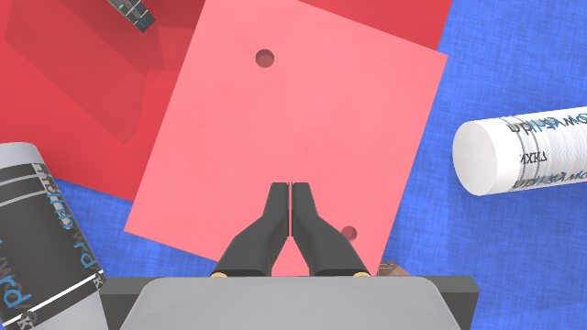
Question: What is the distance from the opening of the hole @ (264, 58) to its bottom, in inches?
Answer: 0.4 in

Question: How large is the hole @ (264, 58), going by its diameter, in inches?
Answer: 0.4 in

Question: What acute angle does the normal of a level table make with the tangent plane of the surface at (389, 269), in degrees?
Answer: 0 deg

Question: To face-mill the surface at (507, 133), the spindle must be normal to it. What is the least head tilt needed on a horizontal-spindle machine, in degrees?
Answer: 57 deg

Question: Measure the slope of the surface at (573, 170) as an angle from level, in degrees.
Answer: 36 deg

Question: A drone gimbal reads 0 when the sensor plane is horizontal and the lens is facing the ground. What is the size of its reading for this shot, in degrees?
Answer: 3 deg

